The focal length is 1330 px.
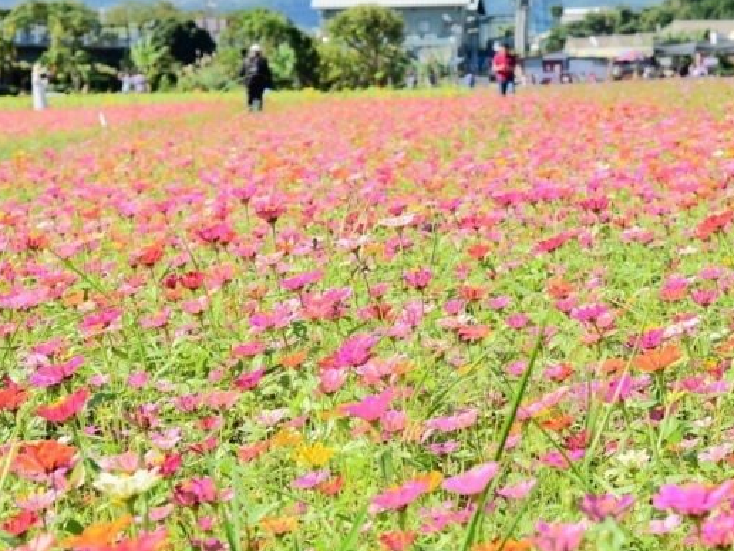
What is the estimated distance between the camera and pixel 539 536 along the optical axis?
135 cm

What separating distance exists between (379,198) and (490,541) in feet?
12.0

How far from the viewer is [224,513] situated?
1.93m

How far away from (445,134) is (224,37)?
5445cm

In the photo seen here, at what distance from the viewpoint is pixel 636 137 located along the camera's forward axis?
8113 mm

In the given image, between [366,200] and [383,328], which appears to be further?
[366,200]

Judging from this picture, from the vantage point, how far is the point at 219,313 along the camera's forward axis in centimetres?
379

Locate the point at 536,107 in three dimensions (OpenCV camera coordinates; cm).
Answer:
(178, -176, 1387)

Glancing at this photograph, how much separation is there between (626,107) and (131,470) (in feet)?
33.1

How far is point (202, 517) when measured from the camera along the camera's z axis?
2.14 metres

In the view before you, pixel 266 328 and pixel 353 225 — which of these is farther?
pixel 353 225

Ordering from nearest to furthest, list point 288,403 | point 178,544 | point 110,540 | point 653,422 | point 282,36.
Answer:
1. point 110,540
2. point 178,544
3. point 653,422
4. point 288,403
5. point 282,36

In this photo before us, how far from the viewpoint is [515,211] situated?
5426 millimetres

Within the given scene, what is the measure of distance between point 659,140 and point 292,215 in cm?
285

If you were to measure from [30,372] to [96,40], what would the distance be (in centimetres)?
6440

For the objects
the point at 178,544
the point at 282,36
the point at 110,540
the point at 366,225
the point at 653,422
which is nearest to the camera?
the point at 110,540

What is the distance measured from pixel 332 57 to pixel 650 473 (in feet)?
144

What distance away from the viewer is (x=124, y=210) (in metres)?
4.75

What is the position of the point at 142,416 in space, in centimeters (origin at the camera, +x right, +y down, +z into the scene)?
(-42, 27, 253)

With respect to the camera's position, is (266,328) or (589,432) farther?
(266,328)

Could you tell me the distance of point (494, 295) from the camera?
387cm

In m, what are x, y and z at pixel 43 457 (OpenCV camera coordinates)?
(-0.42, 0.24, 1.74)

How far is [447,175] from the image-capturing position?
250 inches
